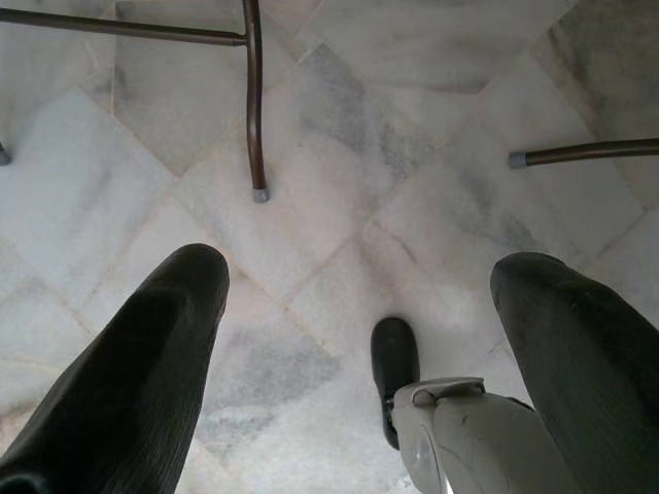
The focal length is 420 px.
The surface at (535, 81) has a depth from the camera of 66.0 cm.
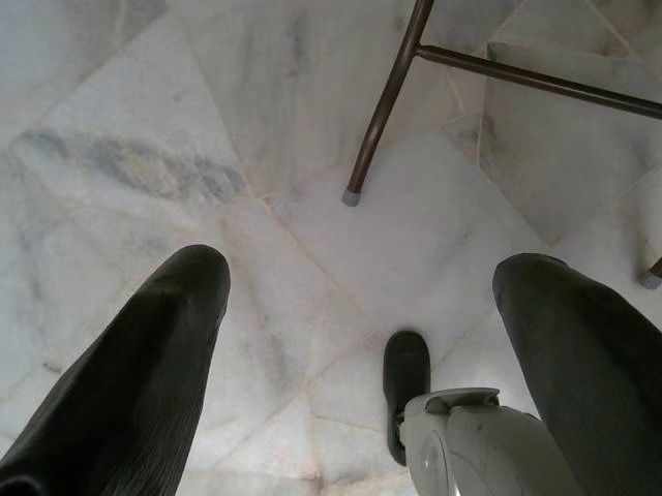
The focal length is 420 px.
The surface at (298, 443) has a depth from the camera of 63.0 cm.
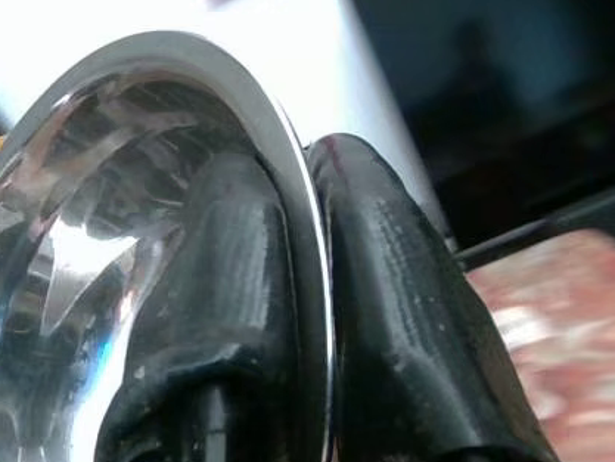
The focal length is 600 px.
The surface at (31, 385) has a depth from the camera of 16.6 cm.
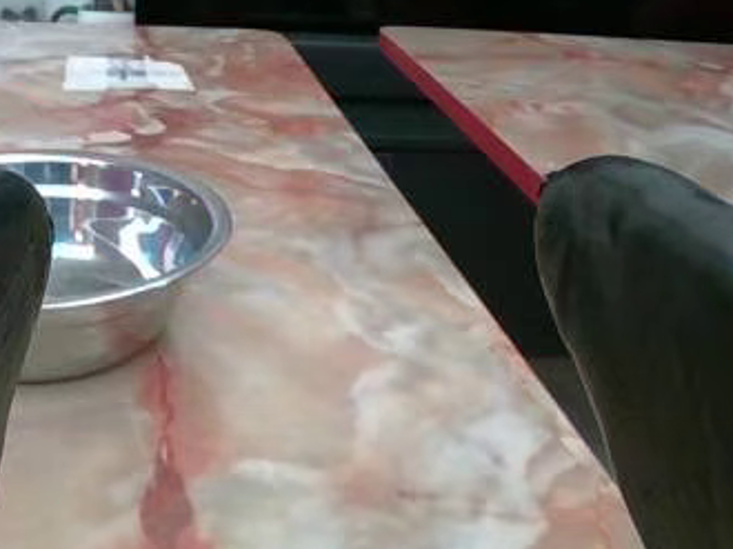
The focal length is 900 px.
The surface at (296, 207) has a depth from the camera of 49.6 cm.
